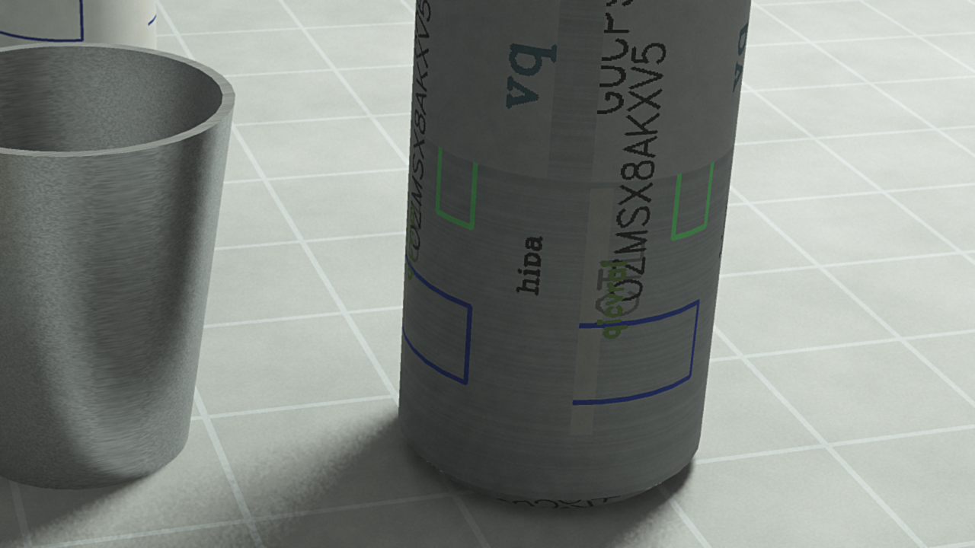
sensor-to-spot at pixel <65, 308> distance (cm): 45.4
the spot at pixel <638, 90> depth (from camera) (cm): 43.6
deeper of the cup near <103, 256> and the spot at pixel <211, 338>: spot at pixel <211, 338>
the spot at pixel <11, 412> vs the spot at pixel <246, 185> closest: spot at pixel <11, 412>
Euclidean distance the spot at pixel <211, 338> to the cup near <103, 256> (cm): 11.2
